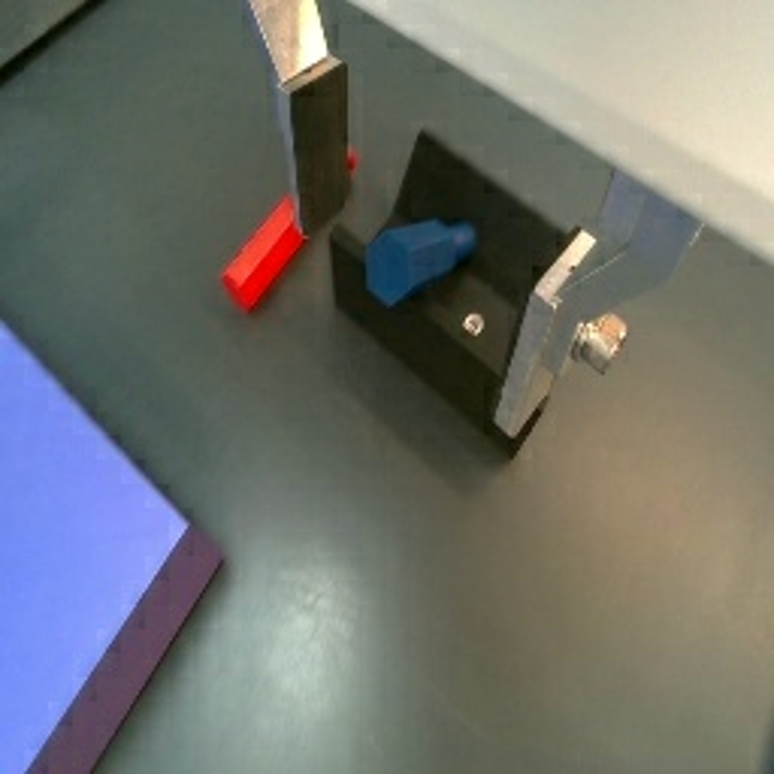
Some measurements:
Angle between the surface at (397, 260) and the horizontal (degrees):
52 degrees
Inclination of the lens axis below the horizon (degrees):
64 degrees
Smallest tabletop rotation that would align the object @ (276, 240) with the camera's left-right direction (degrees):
53 degrees
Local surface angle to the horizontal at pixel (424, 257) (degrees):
69 degrees
